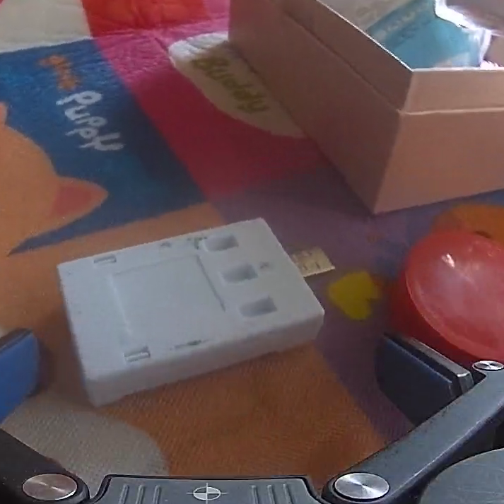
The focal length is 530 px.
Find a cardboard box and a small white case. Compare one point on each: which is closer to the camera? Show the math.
Cardboard box: at (408, 138), depth ≈ 19.7 cm
Small white case: at (165, 311), depth ≈ 15.5 cm
Depths: 15.5 < 19.7
Answer: small white case
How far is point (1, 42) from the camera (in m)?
0.336
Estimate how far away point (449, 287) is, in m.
0.168
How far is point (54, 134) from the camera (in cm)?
26.3
